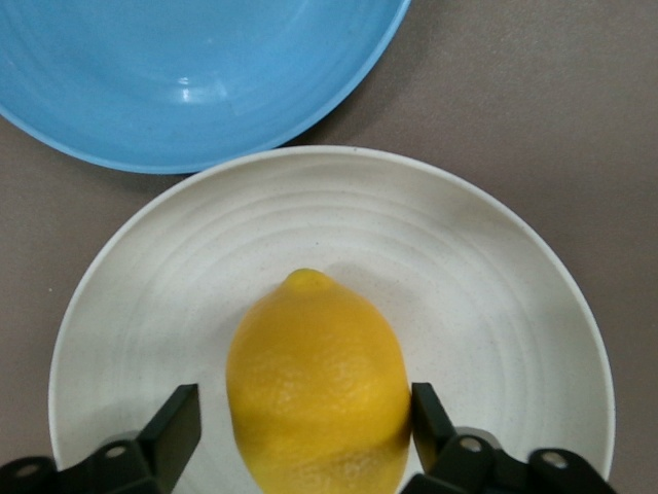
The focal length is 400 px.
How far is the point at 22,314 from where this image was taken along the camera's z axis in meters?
0.189

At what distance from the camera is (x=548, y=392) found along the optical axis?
6.30 inches

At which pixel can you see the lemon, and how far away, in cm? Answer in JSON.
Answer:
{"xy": [317, 382], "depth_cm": 12.0}

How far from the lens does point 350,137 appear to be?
170 mm

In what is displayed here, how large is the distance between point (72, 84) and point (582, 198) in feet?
0.713

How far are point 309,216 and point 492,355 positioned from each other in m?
0.097

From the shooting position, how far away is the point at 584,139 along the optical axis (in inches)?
6.49

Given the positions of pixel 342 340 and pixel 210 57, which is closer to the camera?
pixel 342 340

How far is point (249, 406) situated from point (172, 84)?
133 mm

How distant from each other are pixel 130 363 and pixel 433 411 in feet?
0.416

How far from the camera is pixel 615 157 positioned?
0.165 meters

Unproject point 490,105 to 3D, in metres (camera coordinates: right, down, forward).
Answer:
(0.067, -0.060, 0.165)

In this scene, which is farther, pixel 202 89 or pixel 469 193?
pixel 202 89

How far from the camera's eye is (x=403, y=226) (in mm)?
161

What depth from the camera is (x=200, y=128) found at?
16.1 centimetres

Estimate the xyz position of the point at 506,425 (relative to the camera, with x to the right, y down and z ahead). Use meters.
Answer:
(0.075, 0.076, 0.170)

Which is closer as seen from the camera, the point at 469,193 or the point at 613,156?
the point at 469,193

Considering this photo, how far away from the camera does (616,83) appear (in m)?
0.161
